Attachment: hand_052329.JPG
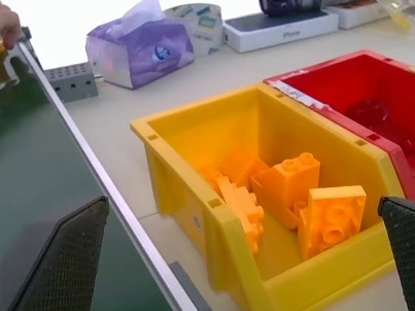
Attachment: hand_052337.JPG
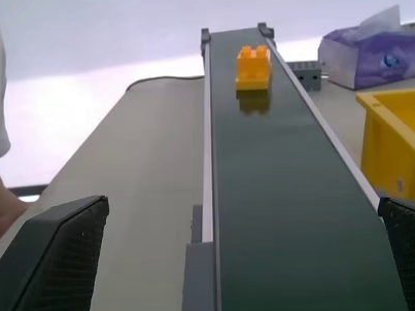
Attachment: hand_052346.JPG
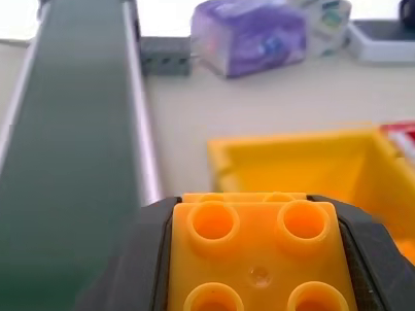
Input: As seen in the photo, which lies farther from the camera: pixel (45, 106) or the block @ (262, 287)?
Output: That's pixel (45, 106).
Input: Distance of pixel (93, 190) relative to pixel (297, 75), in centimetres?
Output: I get 35.8 cm.
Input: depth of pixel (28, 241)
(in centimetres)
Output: That's 19.6 cm.
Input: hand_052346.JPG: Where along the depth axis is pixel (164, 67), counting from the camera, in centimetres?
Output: 50.3 cm or so.
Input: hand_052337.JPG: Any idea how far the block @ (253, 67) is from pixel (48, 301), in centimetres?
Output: Just about 38.1 cm.
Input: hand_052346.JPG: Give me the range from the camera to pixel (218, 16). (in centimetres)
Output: 49.4 cm.
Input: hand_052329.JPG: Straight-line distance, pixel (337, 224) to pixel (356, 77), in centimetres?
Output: roughly 19.3 cm
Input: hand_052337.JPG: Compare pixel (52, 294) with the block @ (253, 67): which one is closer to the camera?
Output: Pixel (52, 294) is in front.
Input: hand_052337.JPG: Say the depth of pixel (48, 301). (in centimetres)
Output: Its depth is about 6.7 cm.
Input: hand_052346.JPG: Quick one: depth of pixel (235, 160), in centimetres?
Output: Somewhere near 26.5 cm.
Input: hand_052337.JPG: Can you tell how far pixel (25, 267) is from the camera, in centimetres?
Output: About 6.5 cm.
